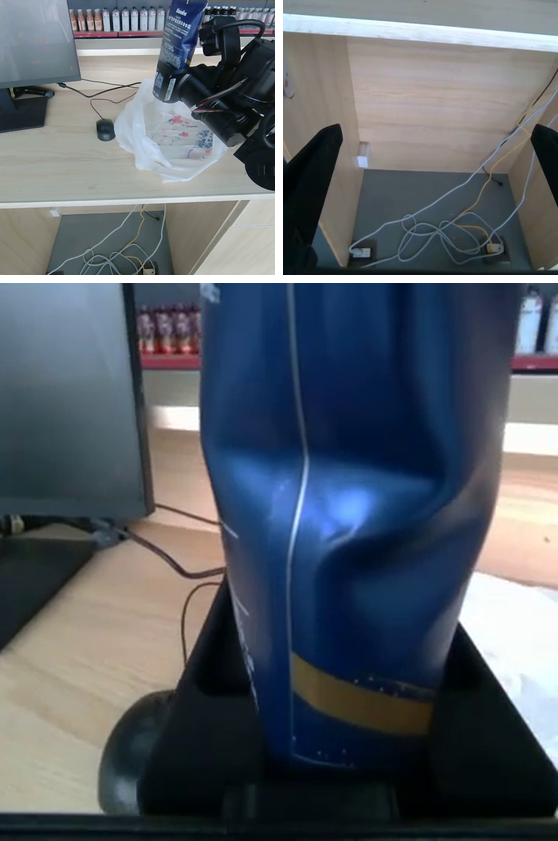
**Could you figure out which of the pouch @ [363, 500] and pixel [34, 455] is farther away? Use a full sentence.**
Given the pouch @ [363, 500] and pixel [34, 455], the farther one from the lens is pixel [34, 455].

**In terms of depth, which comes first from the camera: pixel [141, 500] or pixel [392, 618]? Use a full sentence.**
Of pixel [141, 500] and pixel [392, 618], the one in front from the camera's view is pixel [392, 618].

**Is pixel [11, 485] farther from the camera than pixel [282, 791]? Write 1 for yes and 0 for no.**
1

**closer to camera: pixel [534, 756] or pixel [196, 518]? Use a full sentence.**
Between pixel [534, 756] and pixel [196, 518], the one closer to the camera is pixel [534, 756].

